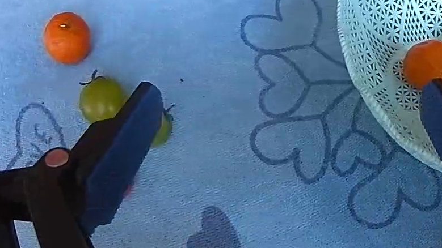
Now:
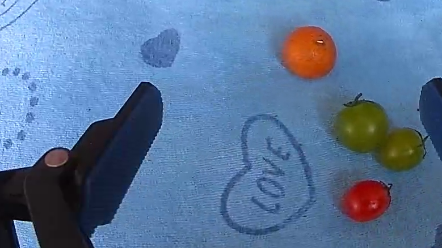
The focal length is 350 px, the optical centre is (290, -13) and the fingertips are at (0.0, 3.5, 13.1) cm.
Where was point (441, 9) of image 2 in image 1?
out of view
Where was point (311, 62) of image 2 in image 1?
[59, 47]
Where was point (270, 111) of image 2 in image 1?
[39, 99]
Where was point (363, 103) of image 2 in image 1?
[97, 80]
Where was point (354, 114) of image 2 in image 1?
[89, 92]
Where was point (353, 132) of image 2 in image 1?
[91, 110]
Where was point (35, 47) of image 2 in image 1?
out of view
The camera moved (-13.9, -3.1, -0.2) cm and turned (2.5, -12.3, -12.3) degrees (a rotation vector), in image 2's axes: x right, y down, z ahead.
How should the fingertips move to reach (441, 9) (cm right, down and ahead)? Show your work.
Same point in image 1: out of view, so can't triangulate
Estimated depth ~ 33.8 cm
Right of the camera ~ 15.5 cm
Down from the camera ~ 2.2 cm
Offset = (right, down, depth) - fingertips = (15.5, 2.2, 33.8) - (0.0, 3.5, 13.1) = (15.5, -1.3, 20.7) cm
Is that point where the fingertips would close? no
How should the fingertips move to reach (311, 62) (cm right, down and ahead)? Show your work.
Same point in image 1: (59, 47)
Lens distortion: too large to triangulate
Estimated depth ~ 24.4 cm
Right of the camera = (x - centre x) * depth / focal length = (311 - 290) * 24.4 / 350 = 1.5 cm
Down from the camera = (y - centre y) * depth / focal length = (62 - (-13)) * 24.4 / 350 = 5.2 cm
Offset = (right, down, depth) - fingertips = (1.5, 5.2, 24.4) - (0.0, 3.5, 13.1) = (1.5, 1.7, 11.3) cm
Is that point where the fingertips would close? no
